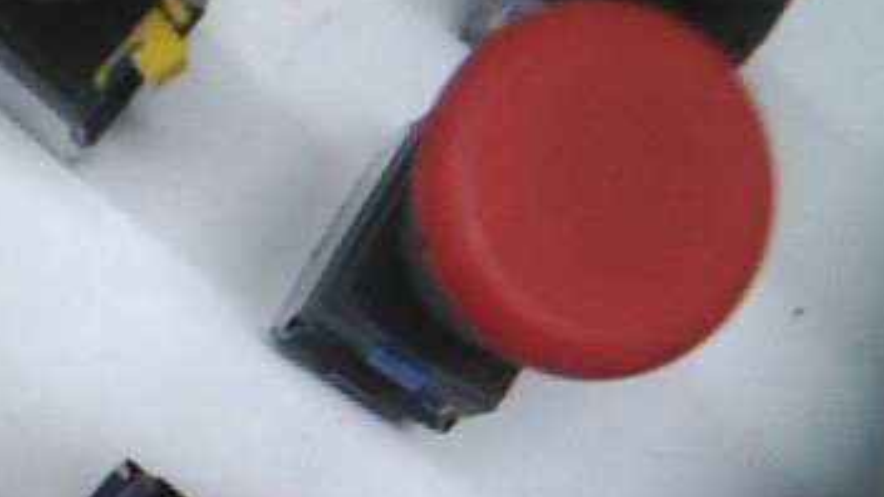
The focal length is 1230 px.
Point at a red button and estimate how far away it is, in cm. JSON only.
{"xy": [593, 171], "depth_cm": 12.4}
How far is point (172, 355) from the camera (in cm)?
19.1
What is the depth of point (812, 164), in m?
0.212
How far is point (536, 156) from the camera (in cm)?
12.3
